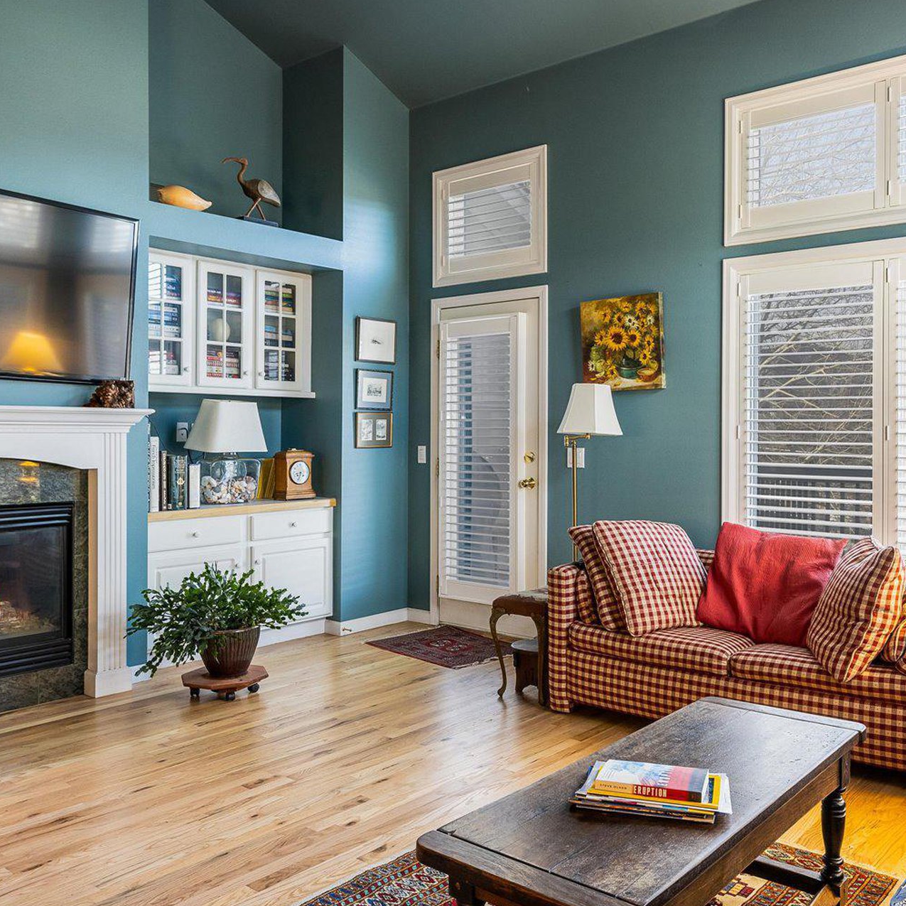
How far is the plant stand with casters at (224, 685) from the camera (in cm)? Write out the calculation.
Edge pixels: (181, 681), (268, 675)
True size ≈ 39.6 cm
Apparent size = sqrt((268 - 181)^2 + (681 - 675)^2) = 87 px
Focal length ≈ 890 px
Distance = focal length * true size / apparent size = 890 * 39.6 / 87 = 405.1 cm
